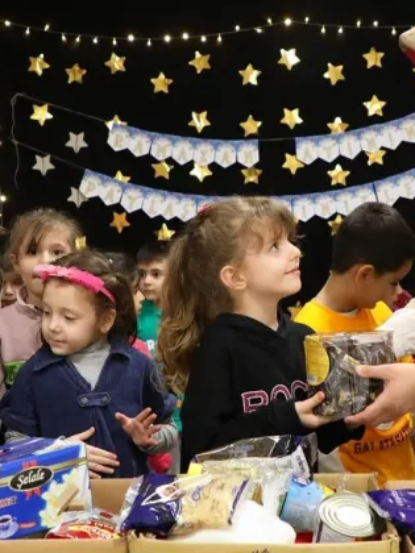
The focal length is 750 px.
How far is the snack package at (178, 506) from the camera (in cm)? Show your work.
Edge pixels: (120, 527), (251, 485)
Real span ≈ 18.7 cm
Span in the image = √((251 - 120)² + (527 - 485)²) = 138 px
Depth = focal length · real span / span in the image = 750 · 18.7 / 138 = 101.6 cm
